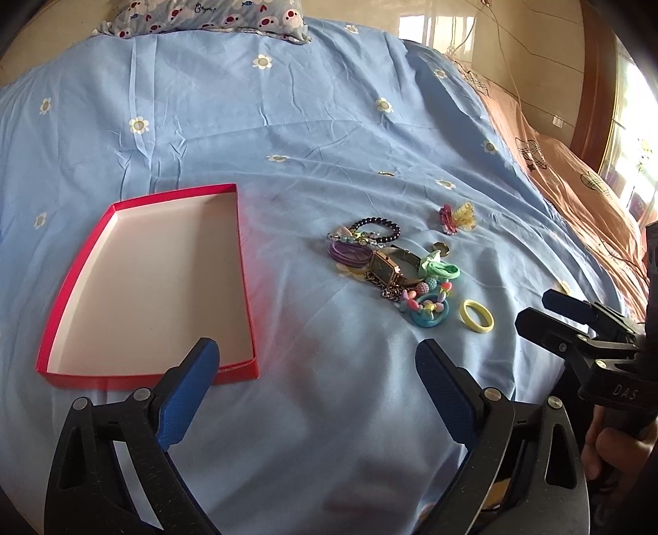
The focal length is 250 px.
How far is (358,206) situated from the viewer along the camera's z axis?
0.348 m

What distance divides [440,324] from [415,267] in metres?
0.081

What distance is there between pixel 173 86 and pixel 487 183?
79.3cm

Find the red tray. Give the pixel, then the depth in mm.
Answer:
[144, 283], 225 mm

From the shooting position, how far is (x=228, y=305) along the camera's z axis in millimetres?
216

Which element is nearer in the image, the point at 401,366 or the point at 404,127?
the point at 401,366

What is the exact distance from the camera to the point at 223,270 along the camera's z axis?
24.9 centimetres

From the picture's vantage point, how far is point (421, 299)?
8.76 inches

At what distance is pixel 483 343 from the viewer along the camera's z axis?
182 mm

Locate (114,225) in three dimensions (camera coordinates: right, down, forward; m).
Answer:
(-0.308, -0.068, 0.289)

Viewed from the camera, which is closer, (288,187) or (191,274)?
(191,274)

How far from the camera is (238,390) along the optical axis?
161mm

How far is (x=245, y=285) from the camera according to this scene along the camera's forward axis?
222 mm

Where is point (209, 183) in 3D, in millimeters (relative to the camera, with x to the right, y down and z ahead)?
(-177, -143, 373)

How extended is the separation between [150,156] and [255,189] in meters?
0.283

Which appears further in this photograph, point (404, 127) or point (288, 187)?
point (404, 127)

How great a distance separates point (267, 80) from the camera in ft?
1.551

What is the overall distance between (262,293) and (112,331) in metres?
0.158
